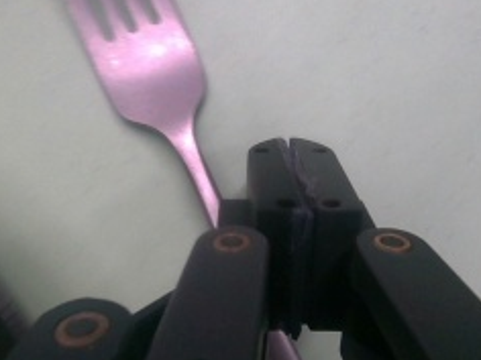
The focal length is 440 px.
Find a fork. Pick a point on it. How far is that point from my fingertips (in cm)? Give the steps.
Where the fingertips would meet: pixel (276, 200), depth: about 10.8 cm
Fork: pixel (141, 51), depth: about 10.9 cm
Ahead = object depth - fingertip depth = 10.9 - 10.8 = 0.1 cm
Right of the fingertips: about -3.3 cm
Down from the fingertips: about -3.7 cm
Distance = sqrt(ahead^2 + right^2 + down^2) = sqrt(0.1^2 + (-3.3)^2 + (-3.7)^2) = 5.0 cm
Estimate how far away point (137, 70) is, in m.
0.108
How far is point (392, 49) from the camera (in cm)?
11.7
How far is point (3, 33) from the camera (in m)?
0.105
